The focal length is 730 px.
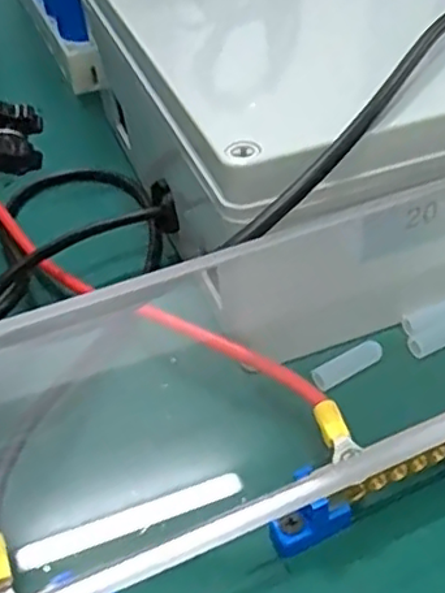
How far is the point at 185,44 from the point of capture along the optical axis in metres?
0.451

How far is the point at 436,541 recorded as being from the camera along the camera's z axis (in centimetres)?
23.3

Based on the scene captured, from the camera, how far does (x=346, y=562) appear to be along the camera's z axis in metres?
0.230

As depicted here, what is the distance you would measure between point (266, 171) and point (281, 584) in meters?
0.130

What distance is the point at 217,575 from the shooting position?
232 millimetres

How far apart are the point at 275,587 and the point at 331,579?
0.058 feet

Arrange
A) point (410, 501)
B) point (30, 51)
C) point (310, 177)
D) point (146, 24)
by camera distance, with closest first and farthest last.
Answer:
point (310, 177) < point (410, 501) < point (146, 24) < point (30, 51)

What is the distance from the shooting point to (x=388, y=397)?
0.309m

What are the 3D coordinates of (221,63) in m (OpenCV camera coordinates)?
(0.000, -0.150, 0.469)

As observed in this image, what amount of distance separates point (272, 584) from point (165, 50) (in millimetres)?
332

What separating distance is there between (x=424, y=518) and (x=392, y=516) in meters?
0.011

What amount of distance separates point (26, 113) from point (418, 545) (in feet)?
0.668

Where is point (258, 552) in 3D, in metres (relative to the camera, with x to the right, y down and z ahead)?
(0.012, 0.083, 0.235)

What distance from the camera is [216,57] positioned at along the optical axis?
0.466 metres

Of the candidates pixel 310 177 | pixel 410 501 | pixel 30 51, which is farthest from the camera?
pixel 30 51

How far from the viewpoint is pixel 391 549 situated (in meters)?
0.232

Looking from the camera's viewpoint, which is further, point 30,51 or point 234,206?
point 30,51

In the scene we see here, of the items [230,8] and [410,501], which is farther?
[230,8]

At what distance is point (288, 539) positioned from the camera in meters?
0.230

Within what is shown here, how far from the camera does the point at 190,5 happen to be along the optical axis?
0.427m

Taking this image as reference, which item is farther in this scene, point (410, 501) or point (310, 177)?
point (410, 501)

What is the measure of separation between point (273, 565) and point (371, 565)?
0.031m

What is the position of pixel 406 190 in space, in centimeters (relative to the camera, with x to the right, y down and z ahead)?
(6.5, -3.7, 25.2)
